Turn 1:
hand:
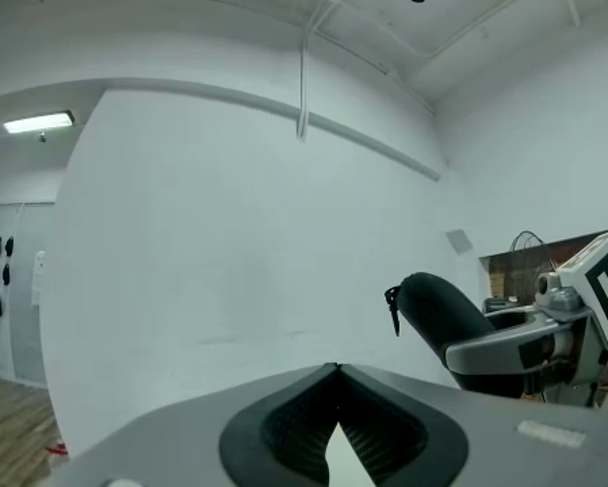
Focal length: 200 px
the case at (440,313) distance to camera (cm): 14.1
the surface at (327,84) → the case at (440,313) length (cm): 144.6
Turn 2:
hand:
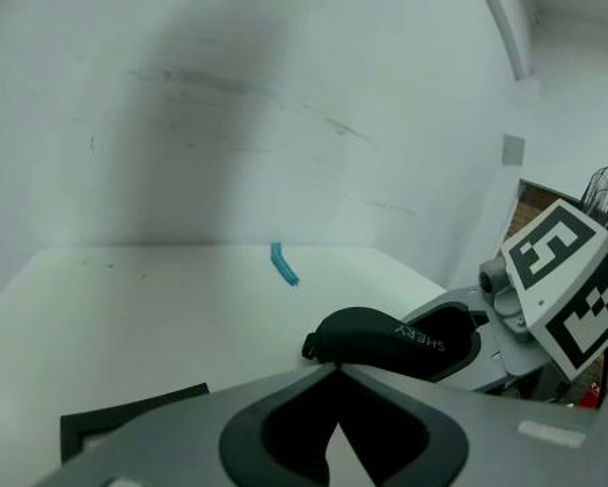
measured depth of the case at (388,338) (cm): 13.5
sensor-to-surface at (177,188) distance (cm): 31.7
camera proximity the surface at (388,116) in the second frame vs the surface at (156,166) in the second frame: surface at (156,166) in the second frame
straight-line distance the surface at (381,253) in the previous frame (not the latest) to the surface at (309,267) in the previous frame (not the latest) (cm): 42.1
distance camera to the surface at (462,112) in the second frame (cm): 60.3
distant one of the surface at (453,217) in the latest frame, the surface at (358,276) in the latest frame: surface at (453,217) in the latest frame
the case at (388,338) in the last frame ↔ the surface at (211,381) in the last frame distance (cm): 14.4
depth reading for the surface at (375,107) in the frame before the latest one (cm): 127.2
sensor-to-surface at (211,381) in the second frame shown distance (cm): 13.7
